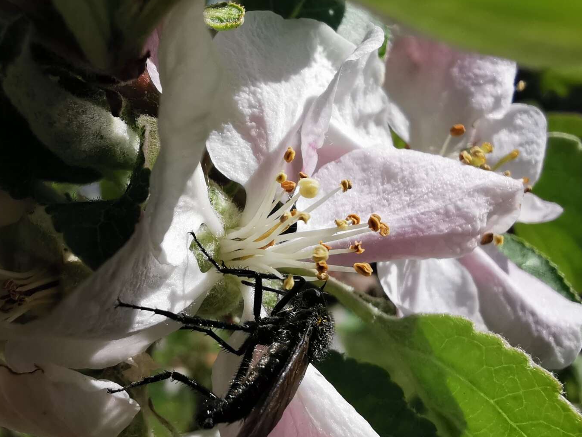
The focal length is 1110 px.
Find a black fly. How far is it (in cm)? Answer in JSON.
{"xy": [271, 365], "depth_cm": 7.0}
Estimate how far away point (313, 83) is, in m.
0.07
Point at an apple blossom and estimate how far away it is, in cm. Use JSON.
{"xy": [494, 144], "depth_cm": 8.3}
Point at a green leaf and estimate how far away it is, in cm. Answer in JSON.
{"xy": [579, 214], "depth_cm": 9.4}
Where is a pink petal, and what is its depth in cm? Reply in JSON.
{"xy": [36, 402], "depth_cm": 5.8}
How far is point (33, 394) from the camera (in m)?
0.06
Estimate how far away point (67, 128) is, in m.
0.05
